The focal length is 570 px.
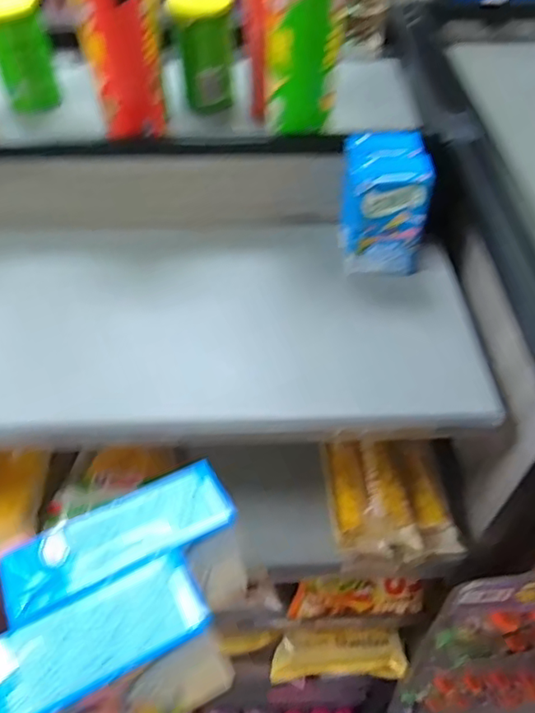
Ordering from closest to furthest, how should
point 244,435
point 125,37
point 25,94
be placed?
1. point 244,435
2. point 125,37
3. point 25,94

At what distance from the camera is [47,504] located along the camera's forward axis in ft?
1.915

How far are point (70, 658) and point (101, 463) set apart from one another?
1.278 ft

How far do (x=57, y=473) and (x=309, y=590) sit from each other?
31.9cm

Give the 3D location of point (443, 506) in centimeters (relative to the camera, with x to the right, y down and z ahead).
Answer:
(18.3, 15.6, 58.8)

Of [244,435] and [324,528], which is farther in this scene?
[324,528]

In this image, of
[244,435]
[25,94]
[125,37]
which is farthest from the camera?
[25,94]

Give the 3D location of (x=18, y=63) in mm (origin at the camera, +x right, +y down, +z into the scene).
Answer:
(-287, -337, 652)

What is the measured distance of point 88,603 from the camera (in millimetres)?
245

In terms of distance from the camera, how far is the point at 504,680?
71.1cm

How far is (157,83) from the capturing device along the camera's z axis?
0.583 m

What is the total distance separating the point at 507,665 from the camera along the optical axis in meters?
0.713

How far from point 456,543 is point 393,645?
28.3 cm

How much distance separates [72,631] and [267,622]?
1.682 ft

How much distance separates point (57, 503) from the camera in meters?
0.583

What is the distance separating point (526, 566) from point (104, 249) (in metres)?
0.552

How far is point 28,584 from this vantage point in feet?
0.855

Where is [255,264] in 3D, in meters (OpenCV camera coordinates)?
(-0.014, -0.106, 0.654)

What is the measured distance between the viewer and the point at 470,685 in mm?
724

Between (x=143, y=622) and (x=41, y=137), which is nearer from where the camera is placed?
(x=143, y=622)

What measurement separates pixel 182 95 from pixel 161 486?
0.545m

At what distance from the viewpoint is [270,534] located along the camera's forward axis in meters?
0.571

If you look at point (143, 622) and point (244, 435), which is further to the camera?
point (244, 435)
